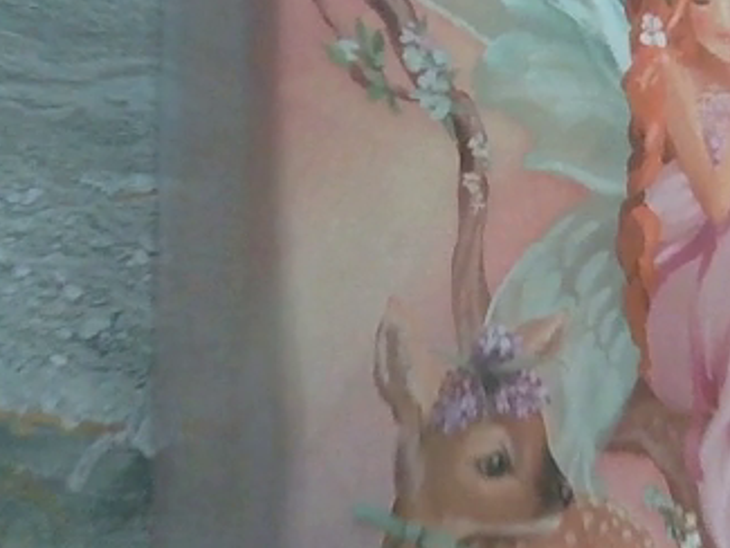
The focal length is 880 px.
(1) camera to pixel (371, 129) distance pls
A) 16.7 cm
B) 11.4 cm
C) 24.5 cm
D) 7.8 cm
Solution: B
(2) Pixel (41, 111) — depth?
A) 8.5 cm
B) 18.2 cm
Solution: B
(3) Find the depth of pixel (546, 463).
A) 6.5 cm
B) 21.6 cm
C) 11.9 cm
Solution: C
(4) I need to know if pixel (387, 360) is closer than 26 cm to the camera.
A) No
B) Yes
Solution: B
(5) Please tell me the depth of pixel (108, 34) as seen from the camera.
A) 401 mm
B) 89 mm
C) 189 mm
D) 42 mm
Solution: C
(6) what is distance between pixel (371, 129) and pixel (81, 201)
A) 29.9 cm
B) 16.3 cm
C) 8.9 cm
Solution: C
